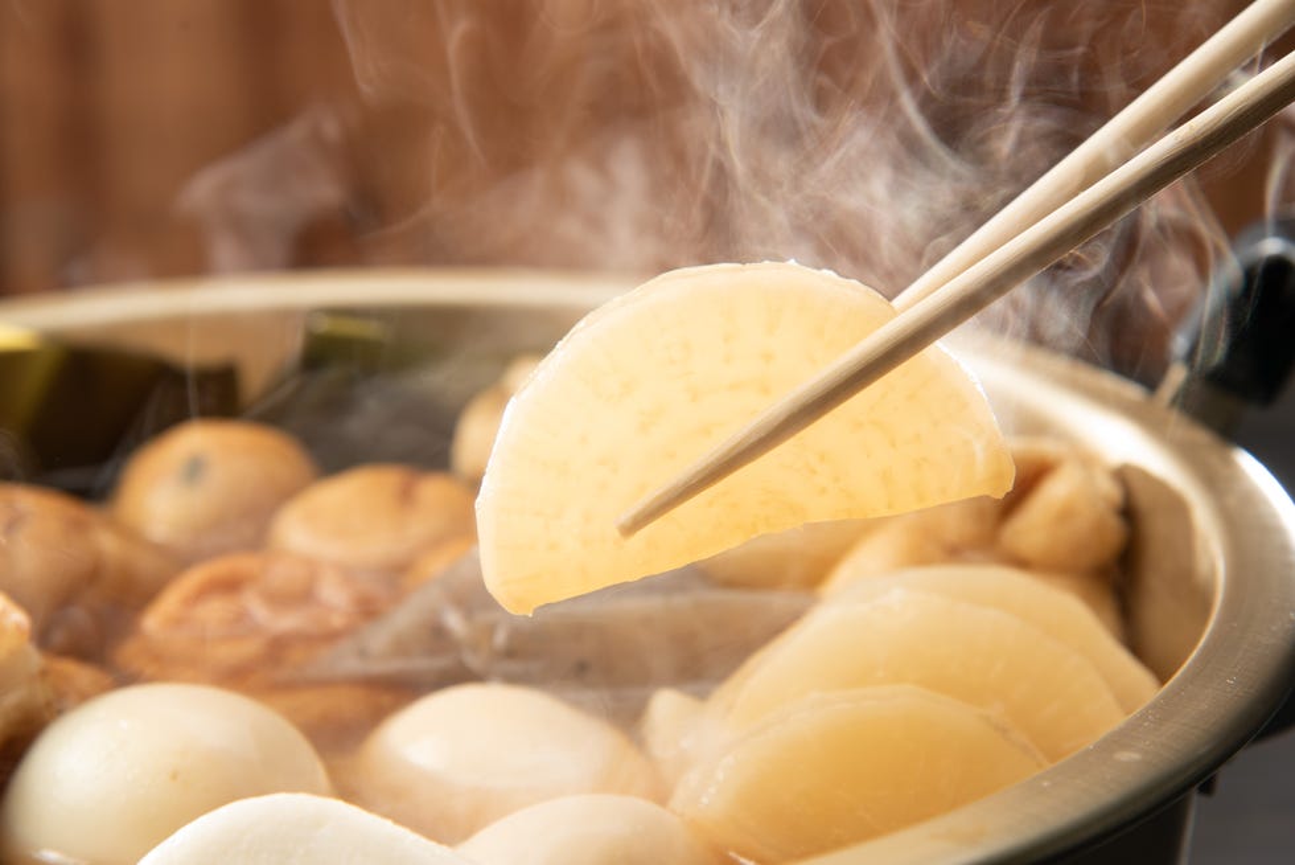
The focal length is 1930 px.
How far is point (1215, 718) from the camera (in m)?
0.284
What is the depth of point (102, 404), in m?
0.497
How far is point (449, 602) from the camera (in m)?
0.381
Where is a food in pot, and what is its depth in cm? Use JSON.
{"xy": [691, 406], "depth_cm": 29.4}
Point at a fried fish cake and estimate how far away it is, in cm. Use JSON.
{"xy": [210, 486], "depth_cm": 45.9}
